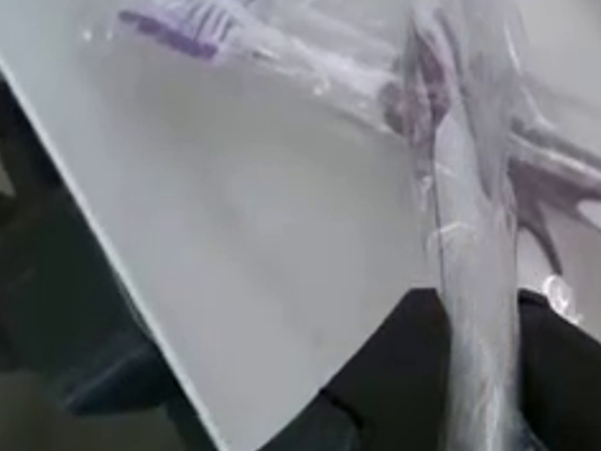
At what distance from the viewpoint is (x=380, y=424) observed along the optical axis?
6.9cm

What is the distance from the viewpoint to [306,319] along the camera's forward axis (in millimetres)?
205

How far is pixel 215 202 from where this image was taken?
214 mm

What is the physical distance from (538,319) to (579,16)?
0.439 feet

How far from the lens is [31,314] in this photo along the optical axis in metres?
0.18

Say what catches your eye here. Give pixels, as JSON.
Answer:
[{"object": "wrapped purple toothbrush", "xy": [459, 131]}]

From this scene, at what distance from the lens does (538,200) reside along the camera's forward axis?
0.545 ft

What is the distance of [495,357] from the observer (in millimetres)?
89

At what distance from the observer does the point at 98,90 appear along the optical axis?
182 mm

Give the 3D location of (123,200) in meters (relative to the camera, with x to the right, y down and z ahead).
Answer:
(-0.033, -0.005, 0.160)

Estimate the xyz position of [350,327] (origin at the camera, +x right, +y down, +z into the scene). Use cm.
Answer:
(1.3, 2.5, 20.3)

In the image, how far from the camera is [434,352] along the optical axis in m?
0.09
